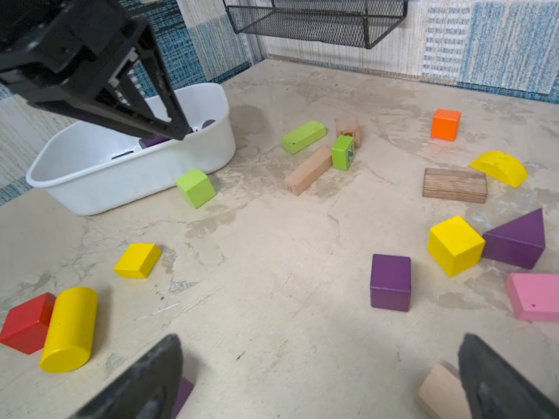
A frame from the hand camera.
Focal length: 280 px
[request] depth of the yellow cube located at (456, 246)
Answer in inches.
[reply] 8.1 in.
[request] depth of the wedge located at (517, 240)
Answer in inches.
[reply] 7.7 in.
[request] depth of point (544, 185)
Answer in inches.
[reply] 9.9 in.
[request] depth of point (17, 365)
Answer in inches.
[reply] 11.1 in.
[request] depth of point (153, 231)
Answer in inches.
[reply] 14.0 in.
